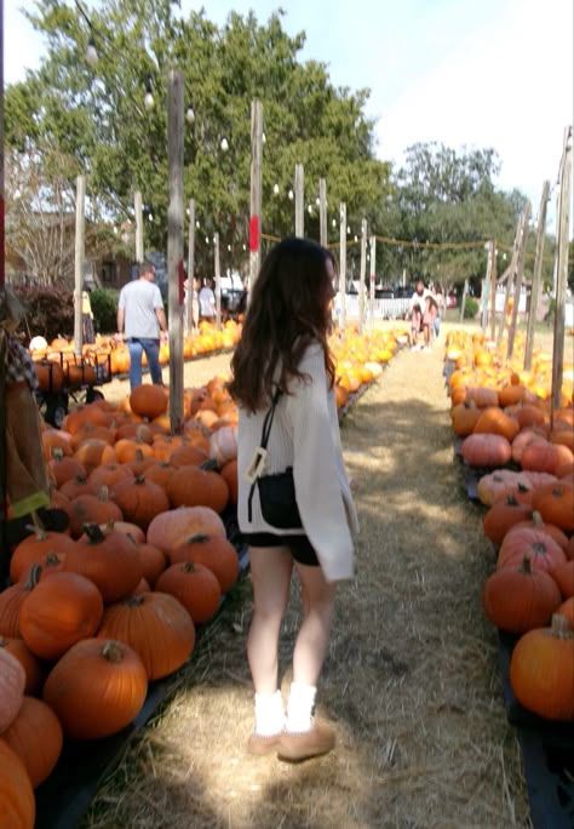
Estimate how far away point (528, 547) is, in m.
3.510
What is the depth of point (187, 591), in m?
3.174
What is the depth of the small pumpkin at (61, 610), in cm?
253.3
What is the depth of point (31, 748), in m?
2.156
